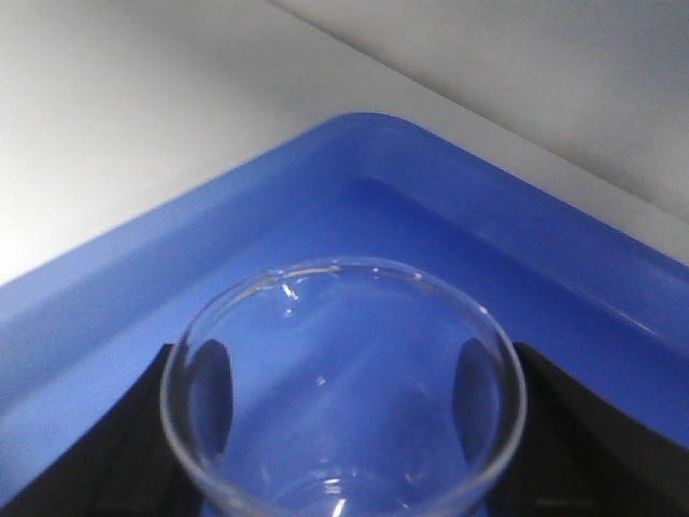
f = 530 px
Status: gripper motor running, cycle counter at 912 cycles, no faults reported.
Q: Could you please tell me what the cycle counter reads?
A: 912 cycles.
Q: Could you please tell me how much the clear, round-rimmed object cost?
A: I can't tell from the photo.
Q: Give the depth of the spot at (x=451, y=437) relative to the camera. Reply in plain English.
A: From the viewpoint of this photo, the spot at (x=451, y=437) is 11.9 cm away.
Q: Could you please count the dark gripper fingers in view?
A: Two.
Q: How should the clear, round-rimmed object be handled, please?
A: Grip it gently, without squeezing hard.
